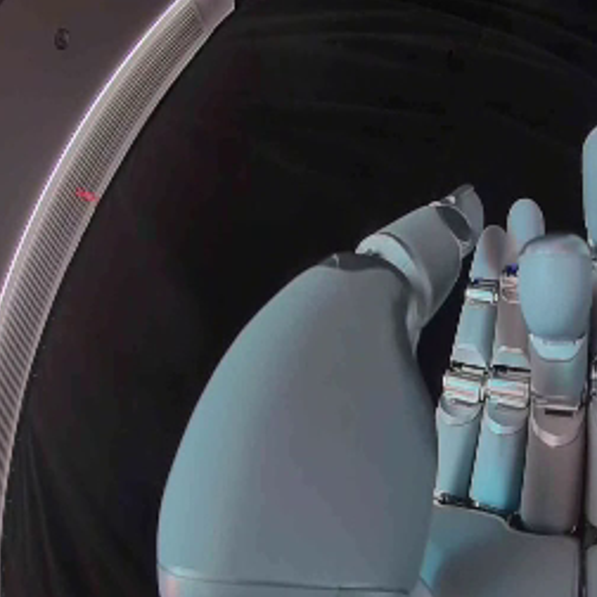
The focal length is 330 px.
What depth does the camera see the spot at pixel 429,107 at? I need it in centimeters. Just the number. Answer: 74.7
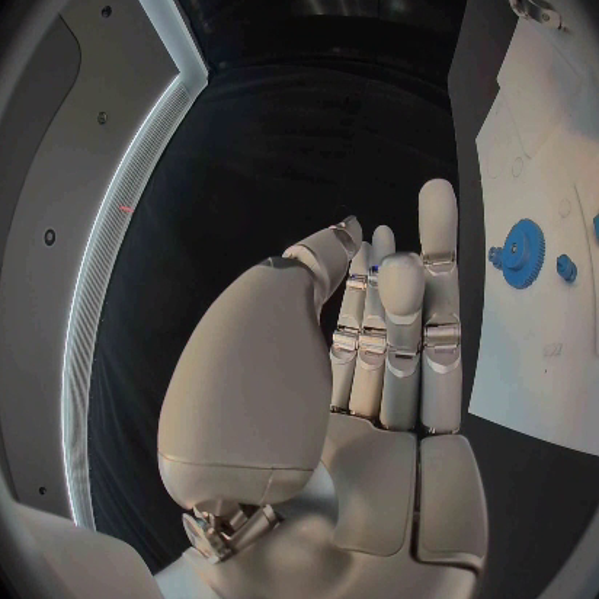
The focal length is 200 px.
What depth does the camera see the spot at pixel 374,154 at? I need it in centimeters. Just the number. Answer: 64.7
